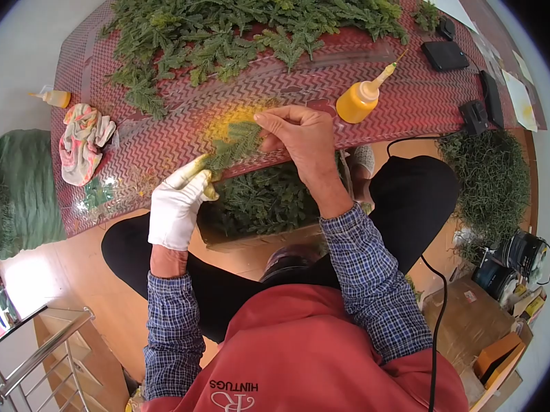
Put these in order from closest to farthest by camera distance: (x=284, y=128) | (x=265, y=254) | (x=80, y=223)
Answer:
(x=284, y=128), (x=80, y=223), (x=265, y=254)

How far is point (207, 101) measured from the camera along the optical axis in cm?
34.9

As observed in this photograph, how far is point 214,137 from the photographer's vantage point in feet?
1.177

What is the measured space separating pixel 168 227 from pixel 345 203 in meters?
0.223

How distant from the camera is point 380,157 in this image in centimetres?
69.4

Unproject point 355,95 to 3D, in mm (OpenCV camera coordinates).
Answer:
(118, -161, 259)

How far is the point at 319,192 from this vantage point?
249mm

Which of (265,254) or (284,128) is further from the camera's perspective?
(265,254)

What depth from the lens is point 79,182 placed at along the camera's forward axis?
395mm

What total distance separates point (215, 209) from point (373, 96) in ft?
1.591

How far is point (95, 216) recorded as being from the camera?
1.336ft

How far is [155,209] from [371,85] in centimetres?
32.9

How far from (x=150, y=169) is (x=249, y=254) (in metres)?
0.541

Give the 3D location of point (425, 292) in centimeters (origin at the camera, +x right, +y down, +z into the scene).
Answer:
(80.7, 43.5, 83.1)

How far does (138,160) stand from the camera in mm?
376

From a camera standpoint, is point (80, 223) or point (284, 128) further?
point (80, 223)

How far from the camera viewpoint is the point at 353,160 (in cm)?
69.3

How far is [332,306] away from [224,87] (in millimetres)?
436

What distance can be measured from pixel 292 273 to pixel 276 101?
404 millimetres

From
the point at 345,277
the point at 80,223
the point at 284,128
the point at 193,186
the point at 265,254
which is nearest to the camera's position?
the point at 284,128

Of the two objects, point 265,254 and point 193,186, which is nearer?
point 193,186

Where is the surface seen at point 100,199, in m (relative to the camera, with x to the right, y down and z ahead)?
(-0.438, -0.025, 0.400)

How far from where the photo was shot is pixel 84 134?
0.325m
